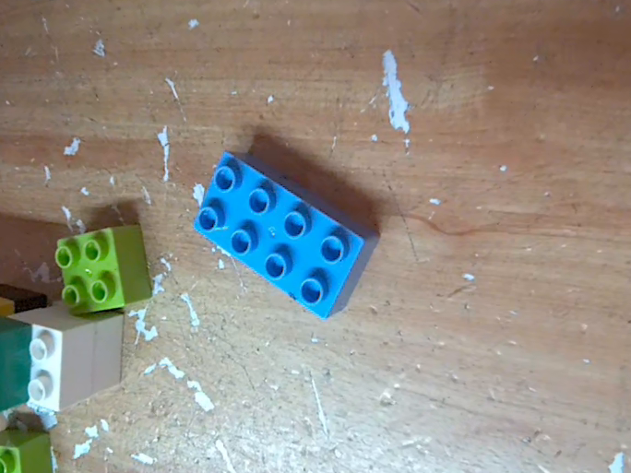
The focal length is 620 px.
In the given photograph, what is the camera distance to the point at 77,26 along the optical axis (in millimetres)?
281

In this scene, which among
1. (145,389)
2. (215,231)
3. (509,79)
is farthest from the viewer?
(145,389)

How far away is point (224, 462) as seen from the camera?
264 mm

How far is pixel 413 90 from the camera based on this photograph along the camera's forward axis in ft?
0.734

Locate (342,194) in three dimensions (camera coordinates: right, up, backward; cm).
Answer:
(0.9, 1.5, -23.6)

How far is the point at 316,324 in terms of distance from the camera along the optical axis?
0.801 feet

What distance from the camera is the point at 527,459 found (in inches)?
8.51

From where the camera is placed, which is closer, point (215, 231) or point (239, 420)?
point (215, 231)

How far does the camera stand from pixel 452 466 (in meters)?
0.227

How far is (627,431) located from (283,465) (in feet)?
0.419

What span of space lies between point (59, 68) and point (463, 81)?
0.186 metres

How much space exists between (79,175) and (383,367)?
162 mm

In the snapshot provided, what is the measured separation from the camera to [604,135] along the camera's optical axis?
201mm

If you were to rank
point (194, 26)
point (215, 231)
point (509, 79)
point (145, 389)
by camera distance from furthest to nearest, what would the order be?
point (145, 389) → point (194, 26) → point (215, 231) → point (509, 79)

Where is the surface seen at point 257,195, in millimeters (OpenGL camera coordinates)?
(-22, 14, -227)

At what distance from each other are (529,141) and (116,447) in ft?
0.720

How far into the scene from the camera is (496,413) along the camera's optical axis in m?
0.219

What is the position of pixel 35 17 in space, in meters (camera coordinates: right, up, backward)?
(-0.133, 0.096, -0.290)

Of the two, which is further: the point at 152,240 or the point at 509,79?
the point at 152,240

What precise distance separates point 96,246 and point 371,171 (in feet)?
0.386

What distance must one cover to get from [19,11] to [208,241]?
14.5 cm

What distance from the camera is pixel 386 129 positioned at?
22.9cm
